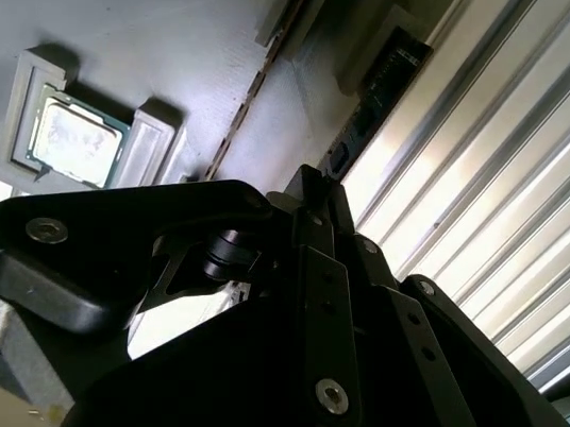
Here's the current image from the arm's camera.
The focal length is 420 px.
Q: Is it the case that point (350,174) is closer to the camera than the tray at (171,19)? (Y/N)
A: N
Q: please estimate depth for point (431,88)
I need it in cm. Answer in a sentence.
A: Measured from the camera, point (431,88) is 17.9 cm away.
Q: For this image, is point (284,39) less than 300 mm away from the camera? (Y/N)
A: Y
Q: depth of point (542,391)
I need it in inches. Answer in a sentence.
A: The distance between the lens and point (542,391) is 10.8 in.
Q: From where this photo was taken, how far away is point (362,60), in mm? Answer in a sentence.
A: Along the camera's viewing axis, point (362,60) is 169 mm out.
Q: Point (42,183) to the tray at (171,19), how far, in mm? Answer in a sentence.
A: Point (42,183) and the tray at (171,19) sit about 103 mm from each other.
